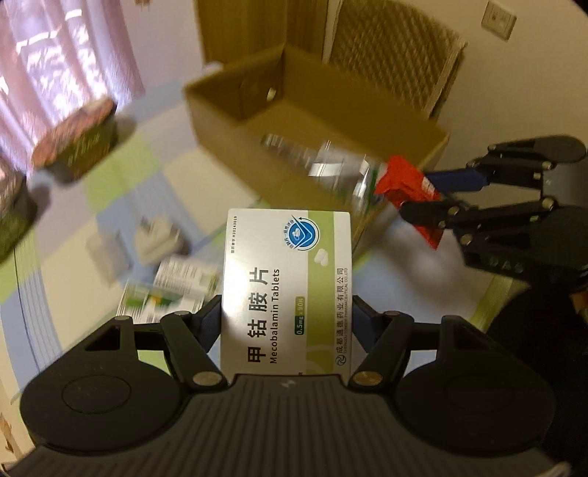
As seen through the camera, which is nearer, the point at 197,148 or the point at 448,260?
the point at 448,260

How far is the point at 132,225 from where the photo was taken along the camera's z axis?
1.233 ft

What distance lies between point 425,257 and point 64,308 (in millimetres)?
543

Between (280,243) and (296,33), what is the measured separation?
2.981 feet

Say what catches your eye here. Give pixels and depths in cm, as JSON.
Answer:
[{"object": "white-and-green Mecobalamin tablet box", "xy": [287, 286], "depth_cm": 13.5}, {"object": "cardboard box", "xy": [294, 121], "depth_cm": 49.0}]

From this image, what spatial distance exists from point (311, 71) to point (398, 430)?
502 millimetres

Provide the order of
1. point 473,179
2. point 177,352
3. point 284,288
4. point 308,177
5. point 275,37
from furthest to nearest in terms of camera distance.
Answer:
point 275,37, point 308,177, point 473,179, point 284,288, point 177,352

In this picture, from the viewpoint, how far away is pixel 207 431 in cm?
4.2

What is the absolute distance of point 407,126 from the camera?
358mm

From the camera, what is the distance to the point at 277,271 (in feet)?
0.45

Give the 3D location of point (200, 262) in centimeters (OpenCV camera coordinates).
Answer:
(-11.7, 3.8, 35.1)

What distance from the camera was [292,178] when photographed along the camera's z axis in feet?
0.92

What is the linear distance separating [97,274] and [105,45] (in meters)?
1.28

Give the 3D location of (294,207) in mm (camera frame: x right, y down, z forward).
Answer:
(8, -32, 326)

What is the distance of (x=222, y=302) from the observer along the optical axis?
0.13 metres

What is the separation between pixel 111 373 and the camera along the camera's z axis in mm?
51

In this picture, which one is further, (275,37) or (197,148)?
(275,37)

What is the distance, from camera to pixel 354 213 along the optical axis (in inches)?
9.52
